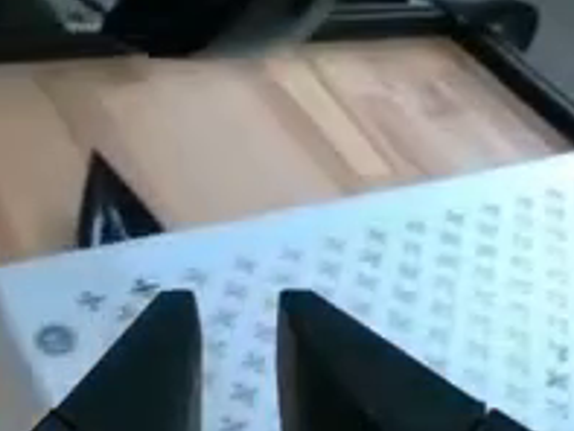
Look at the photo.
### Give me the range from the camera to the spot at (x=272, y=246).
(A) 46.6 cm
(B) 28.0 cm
B

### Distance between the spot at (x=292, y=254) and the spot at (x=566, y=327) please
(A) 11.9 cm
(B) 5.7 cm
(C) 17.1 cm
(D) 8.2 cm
D

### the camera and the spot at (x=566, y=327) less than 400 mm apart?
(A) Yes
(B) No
A

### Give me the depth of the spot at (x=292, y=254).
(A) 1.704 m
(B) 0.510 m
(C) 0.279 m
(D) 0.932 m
C

